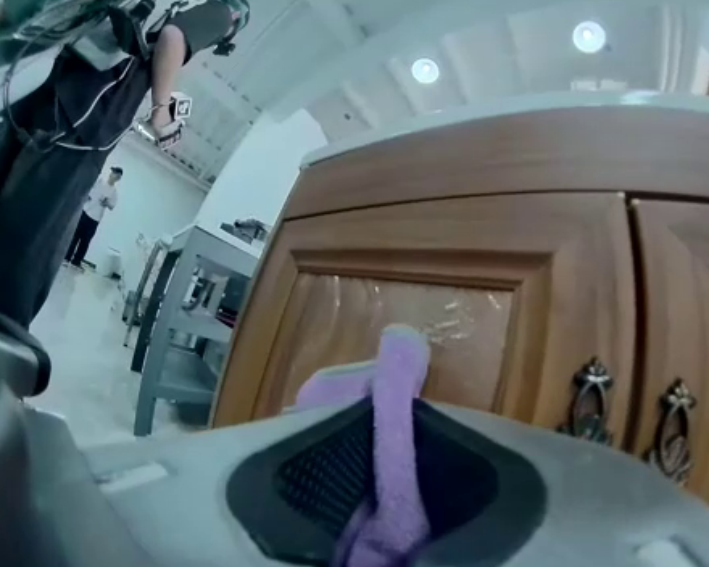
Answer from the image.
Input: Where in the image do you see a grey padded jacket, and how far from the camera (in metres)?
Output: Not in frame.
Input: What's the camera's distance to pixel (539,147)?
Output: 0.104 m.
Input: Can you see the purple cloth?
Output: Yep.
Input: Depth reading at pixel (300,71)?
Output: 2.188 m.
